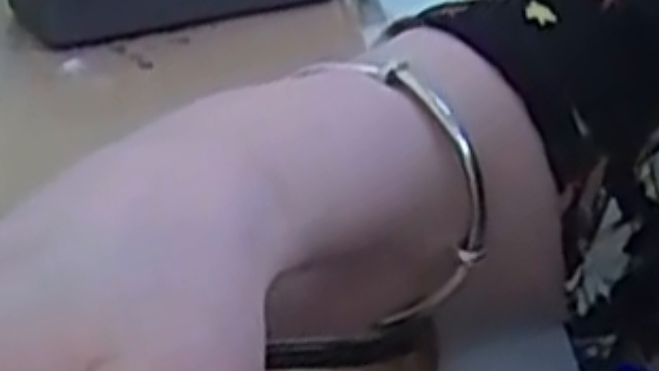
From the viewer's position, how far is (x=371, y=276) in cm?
28.8

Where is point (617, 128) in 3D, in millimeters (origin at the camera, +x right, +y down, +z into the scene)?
(67, -13, 320)

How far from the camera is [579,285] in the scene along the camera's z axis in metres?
0.32

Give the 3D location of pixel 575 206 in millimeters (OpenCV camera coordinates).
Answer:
(55, 5, 310)

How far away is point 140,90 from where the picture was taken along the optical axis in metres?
0.48

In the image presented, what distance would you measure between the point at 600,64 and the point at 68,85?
0.22 metres

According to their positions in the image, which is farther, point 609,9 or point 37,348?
point 609,9

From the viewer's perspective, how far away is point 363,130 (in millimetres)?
275

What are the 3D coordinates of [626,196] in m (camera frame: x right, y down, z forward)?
(0.068, 0.002, 0.320)

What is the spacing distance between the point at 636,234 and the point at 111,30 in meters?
0.25

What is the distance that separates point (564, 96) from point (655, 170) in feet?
0.10

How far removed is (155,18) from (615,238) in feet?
0.80

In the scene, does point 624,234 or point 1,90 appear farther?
point 1,90

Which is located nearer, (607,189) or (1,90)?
(607,189)

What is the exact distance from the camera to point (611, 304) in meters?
0.33

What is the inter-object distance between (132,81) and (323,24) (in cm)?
9.5

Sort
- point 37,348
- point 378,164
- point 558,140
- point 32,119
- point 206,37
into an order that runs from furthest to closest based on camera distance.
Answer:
point 206,37, point 32,119, point 558,140, point 378,164, point 37,348

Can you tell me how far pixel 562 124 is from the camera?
31.2cm

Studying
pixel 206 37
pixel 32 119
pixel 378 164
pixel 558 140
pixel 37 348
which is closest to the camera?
pixel 37 348

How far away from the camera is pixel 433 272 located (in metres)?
0.30

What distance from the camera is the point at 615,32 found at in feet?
1.09

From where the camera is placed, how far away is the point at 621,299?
0.33 metres

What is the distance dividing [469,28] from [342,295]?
0.08 metres
